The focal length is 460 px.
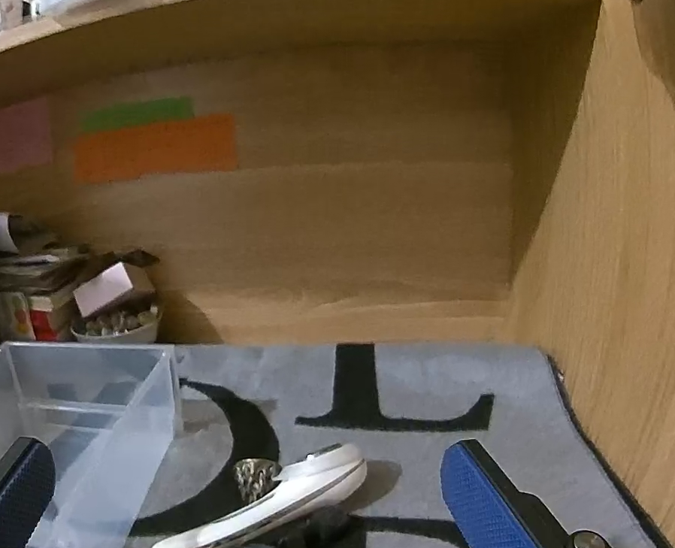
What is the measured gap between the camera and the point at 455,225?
1.721 ft

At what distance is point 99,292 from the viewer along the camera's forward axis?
1.505ft

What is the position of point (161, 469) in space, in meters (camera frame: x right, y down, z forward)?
(-0.125, 0.144, 0.301)

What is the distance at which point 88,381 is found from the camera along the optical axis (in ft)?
1.092

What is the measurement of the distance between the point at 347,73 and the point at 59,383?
426 millimetres

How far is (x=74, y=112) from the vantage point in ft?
1.568

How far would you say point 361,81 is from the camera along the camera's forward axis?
481 mm

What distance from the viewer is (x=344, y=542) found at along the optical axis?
0.245m

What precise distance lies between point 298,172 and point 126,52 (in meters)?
0.226

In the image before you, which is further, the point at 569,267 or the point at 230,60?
the point at 230,60

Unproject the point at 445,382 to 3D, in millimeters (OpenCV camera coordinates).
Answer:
(105, 100, 426)

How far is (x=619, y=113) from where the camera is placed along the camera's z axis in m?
0.278

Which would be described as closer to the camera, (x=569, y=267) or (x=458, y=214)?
(x=569, y=267)

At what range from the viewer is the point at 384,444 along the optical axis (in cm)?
34.4

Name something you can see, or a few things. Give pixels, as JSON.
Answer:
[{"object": "empty clear plastic bin", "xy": [95, 507]}]

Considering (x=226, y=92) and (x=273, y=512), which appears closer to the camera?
(x=273, y=512)

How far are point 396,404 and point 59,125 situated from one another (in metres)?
0.504

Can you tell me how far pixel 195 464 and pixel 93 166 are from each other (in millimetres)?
385
